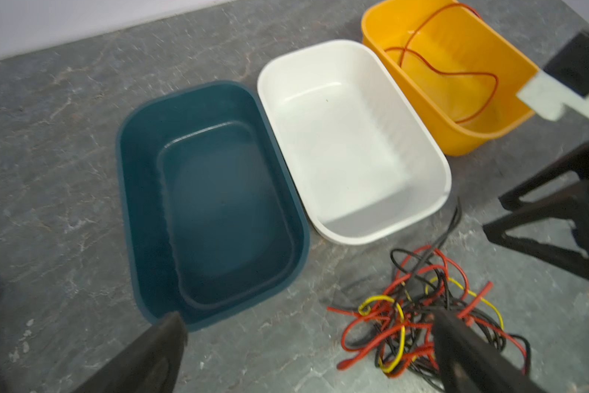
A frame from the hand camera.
Would nudging the camera leftward bring the yellow bin at 466,116 closer to the middle of the view? -> No.
Is the yellow bin at 466,116 closer to the image's left edge than to its right edge? -> No.
